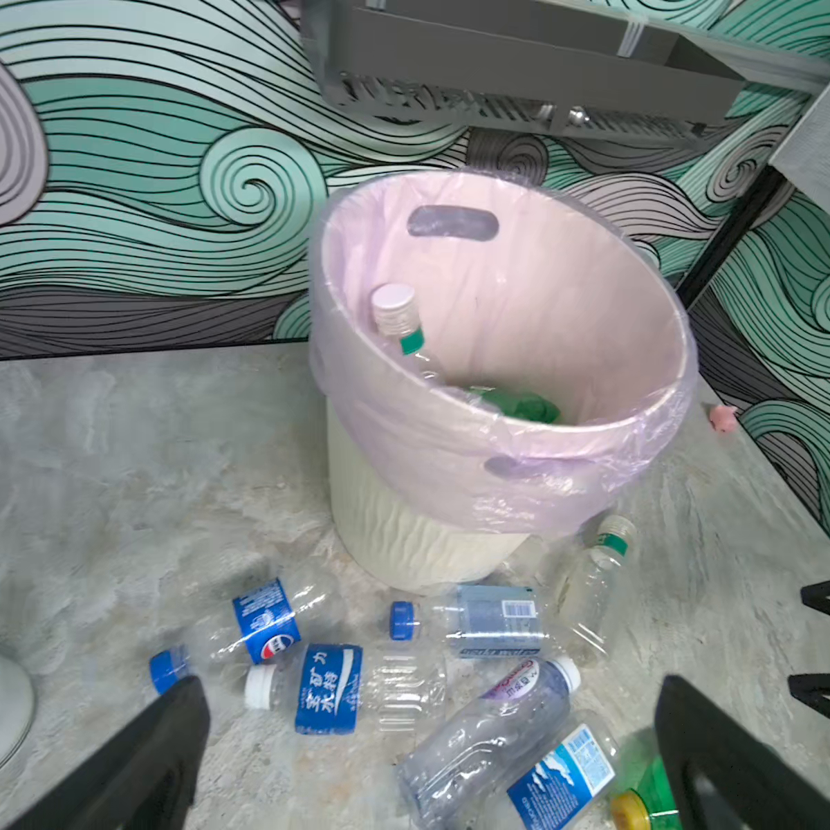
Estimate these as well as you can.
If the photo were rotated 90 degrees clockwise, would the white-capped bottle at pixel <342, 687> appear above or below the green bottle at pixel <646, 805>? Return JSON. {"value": "above"}
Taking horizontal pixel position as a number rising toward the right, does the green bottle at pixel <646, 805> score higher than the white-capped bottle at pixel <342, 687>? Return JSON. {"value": "yes"}
